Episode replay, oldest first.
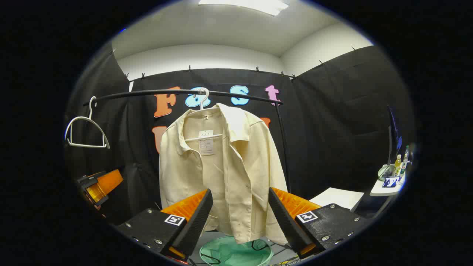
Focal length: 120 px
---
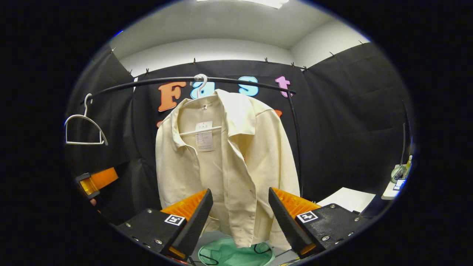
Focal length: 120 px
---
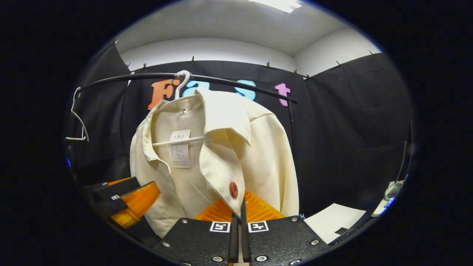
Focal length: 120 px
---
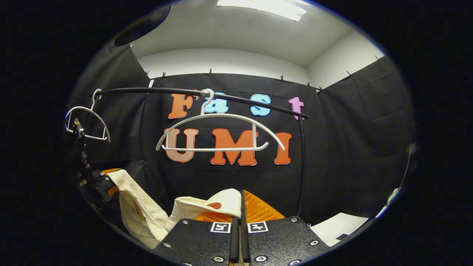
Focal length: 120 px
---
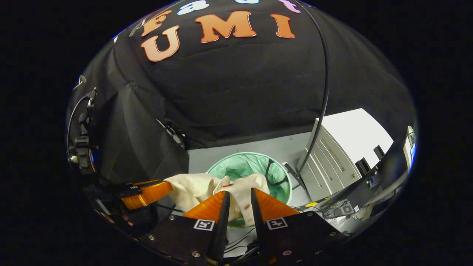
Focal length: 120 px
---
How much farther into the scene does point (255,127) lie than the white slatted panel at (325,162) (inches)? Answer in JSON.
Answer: {"value_in": 21.9}
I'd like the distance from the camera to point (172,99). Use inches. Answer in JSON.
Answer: {"value_in": 30.4}
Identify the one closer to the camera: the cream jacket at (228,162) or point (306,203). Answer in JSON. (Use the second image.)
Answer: {"value": "point (306,203)"}
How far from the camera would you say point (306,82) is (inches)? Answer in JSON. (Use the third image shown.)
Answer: {"value_in": 47.9}
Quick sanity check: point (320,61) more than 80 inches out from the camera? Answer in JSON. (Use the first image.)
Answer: {"value": false}
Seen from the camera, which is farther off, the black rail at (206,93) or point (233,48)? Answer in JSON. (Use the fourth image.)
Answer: {"value": "point (233,48)"}
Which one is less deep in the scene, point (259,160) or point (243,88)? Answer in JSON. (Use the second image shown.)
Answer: {"value": "point (259,160)"}
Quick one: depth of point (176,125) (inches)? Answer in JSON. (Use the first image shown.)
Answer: {"value_in": 15.3}
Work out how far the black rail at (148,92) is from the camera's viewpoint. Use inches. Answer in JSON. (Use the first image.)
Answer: {"value_in": 11.0}
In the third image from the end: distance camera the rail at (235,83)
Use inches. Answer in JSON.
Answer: {"value_in": 12.8}
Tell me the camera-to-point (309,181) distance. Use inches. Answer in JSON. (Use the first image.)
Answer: {"value_in": 48.2}
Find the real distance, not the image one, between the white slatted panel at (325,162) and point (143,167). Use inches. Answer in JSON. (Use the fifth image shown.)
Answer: {"value_in": 45.8}
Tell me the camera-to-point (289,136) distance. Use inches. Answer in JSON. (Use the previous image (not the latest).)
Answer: {"value_in": 42.7}
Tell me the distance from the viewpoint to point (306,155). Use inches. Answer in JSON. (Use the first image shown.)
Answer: {"value_in": 51.5}
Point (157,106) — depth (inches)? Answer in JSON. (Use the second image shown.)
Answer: {"value_in": 34.5}
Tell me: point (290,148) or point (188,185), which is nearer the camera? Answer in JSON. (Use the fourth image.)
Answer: {"value": "point (188,185)"}
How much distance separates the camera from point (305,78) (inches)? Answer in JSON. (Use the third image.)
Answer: {"value_in": 48.5}
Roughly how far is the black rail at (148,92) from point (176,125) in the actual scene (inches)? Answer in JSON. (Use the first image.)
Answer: {"value_in": 6.9}
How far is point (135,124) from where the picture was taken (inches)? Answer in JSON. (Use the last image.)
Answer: {"value_in": 25.2}
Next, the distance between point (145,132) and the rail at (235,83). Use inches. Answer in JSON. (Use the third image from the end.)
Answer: {"value_in": 11.5}
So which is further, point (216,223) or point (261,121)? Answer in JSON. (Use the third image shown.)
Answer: {"value": "point (261,121)"}
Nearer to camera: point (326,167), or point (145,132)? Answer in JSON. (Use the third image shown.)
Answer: {"value": "point (145,132)"}
